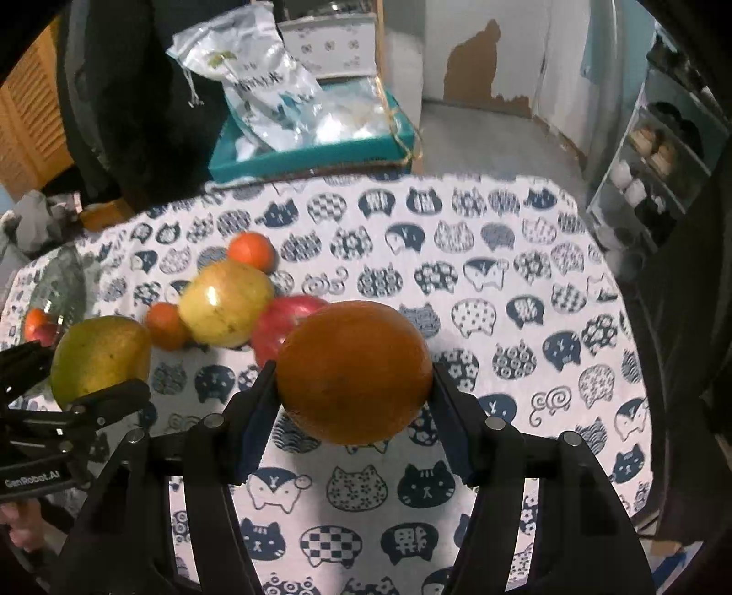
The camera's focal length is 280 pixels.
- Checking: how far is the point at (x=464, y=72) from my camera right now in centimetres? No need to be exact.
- About 106cm.
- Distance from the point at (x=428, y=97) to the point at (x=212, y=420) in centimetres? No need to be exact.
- About 168cm.
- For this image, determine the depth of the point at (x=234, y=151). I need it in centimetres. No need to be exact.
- About 48cm.
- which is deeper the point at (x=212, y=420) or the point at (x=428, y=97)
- The point at (x=428, y=97).
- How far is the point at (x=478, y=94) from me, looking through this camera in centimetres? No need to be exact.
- About 117cm.
